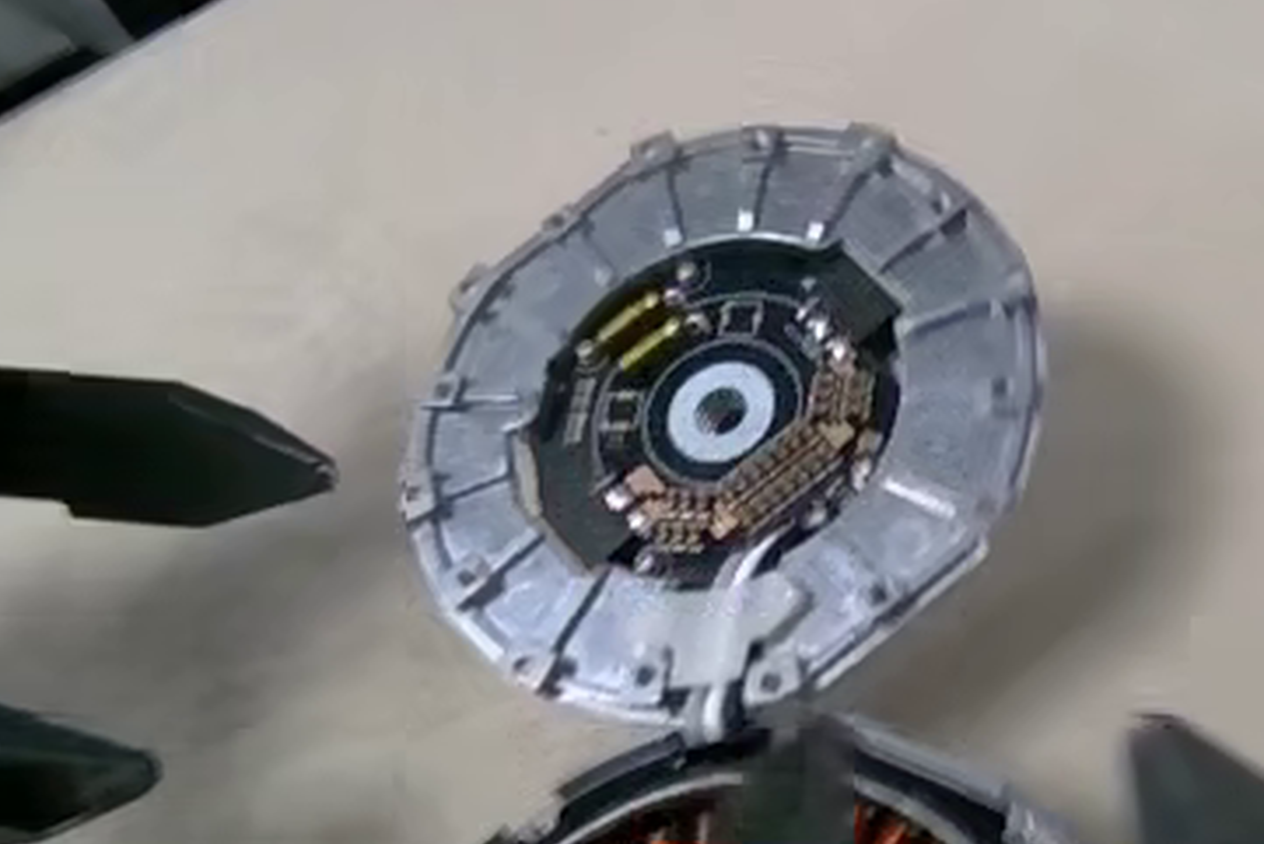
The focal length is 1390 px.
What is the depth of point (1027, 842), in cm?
13.5
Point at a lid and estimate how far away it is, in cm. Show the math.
Position in the image: (733, 411)
Endpoints: (460, 625), (990, 217)
Size in pixels = sqrt((990 - 460)**2 + (625 - 217)**2) = 669 px
Actual size ~ 8.2 cm
Distance from the camera = focal length * actual size / size in pixels = 1390 * 8.2 / 669 = 17.0 cm
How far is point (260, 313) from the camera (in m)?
0.34
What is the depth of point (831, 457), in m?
0.16
